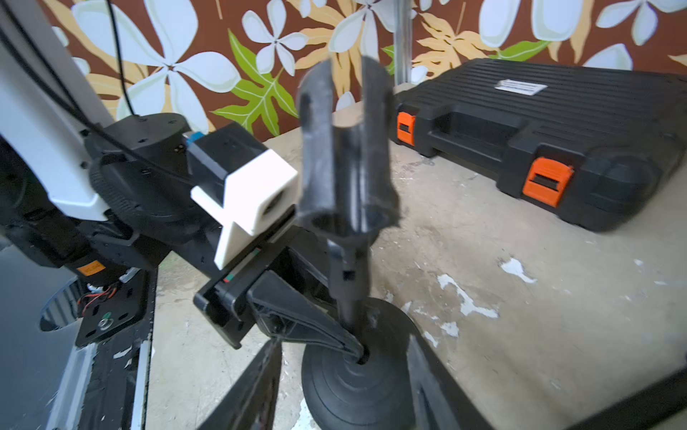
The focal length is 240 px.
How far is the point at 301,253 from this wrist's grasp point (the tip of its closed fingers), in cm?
8.9

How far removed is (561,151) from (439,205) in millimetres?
139

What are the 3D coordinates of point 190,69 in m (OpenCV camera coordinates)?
(-0.327, -0.292, 0.520)

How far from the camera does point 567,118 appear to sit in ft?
0.981

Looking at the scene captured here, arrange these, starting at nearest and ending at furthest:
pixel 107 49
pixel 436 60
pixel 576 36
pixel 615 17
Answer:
1. pixel 615 17
2. pixel 576 36
3. pixel 107 49
4. pixel 436 60

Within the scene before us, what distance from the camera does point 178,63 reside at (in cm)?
50.5

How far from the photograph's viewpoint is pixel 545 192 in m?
0.280

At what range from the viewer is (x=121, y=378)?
25.2 centimetres

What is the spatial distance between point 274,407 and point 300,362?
162 millimetres

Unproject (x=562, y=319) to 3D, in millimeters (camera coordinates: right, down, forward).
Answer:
(198, 87, 216)

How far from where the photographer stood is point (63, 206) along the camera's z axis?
0.200m

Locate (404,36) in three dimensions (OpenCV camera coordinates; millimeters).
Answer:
(180, -481, 699)

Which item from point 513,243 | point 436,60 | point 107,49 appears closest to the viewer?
point 513,243

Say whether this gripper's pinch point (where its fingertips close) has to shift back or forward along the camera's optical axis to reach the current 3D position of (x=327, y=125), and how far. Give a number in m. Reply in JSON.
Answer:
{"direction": "back", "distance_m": 0.024}

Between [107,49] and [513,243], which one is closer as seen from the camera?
[513,243]

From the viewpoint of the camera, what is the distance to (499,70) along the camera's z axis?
45.2cm

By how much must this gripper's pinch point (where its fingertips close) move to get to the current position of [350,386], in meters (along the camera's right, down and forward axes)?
(0.006, 0.078, 0.099)

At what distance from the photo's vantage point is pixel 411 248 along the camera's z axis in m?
0.300

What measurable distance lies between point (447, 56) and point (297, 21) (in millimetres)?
389

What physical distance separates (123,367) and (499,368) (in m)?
0.376

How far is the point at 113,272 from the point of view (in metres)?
0.323

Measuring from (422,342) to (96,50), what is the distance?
2.214 feet

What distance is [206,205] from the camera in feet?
0.439

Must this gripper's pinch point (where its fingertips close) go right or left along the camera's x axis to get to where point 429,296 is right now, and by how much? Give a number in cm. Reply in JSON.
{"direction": "right", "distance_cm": 9.1}

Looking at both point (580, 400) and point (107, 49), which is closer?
point (580, 400)

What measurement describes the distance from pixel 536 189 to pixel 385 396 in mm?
274

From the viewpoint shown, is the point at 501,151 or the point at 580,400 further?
the point at 501,151
